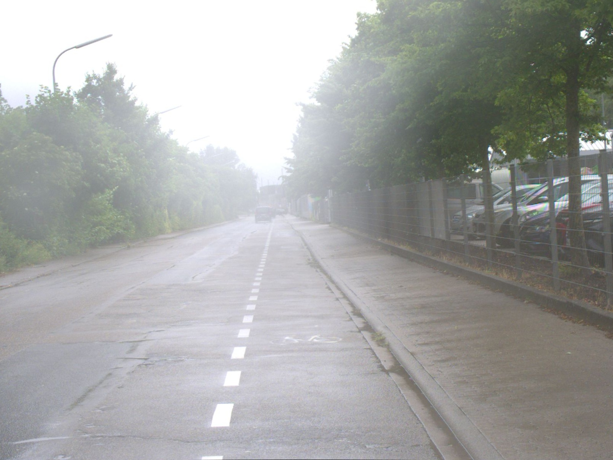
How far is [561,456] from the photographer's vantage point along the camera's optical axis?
7354mm

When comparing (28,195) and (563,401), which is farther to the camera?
(28,195)

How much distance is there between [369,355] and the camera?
12.7 metres

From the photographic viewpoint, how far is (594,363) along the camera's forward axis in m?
10.6

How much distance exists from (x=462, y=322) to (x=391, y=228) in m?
28.9

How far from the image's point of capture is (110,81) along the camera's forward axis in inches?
2787

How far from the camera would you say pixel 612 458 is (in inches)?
279

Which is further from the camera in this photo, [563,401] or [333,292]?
[333,292]

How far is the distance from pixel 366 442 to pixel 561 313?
6.84 metres

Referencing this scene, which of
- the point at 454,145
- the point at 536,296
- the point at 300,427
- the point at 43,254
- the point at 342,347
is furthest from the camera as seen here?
the point at 43,254

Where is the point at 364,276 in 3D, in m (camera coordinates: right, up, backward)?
(1.12, -0.88, -25.39)

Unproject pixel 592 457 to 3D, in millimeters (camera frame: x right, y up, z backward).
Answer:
(1549, -1223, -7113)

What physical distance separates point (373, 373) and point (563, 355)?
1.65 meters

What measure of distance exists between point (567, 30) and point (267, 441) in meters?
8.67

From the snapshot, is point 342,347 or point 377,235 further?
point 377,235

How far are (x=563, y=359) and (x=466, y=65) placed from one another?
671 centimetres

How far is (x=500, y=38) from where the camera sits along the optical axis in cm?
1709

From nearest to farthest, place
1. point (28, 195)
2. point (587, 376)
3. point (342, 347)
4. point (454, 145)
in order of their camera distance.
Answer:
point (587, 376) → point (342, 347) → point (454, 145) → point (28, 195)

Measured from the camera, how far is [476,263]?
23.1m

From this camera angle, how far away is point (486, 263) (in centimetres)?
2234

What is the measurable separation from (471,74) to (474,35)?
933 mm

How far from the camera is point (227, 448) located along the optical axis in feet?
26.5

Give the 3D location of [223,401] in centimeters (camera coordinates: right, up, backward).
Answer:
(-62, -127, -982)
